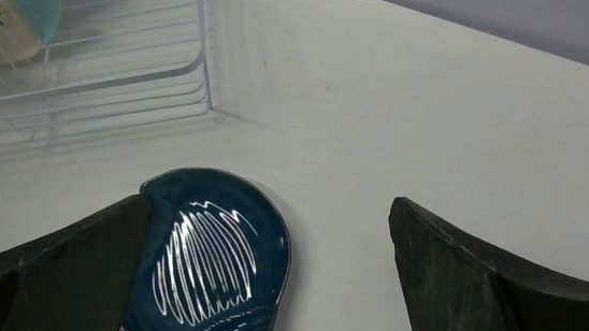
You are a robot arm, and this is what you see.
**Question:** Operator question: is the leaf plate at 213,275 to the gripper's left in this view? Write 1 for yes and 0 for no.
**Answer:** 1

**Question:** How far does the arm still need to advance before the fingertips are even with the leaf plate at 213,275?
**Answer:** About 6.7 cm

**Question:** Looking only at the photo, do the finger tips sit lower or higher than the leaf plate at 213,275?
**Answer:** Higher

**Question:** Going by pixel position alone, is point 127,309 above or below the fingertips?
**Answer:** Below

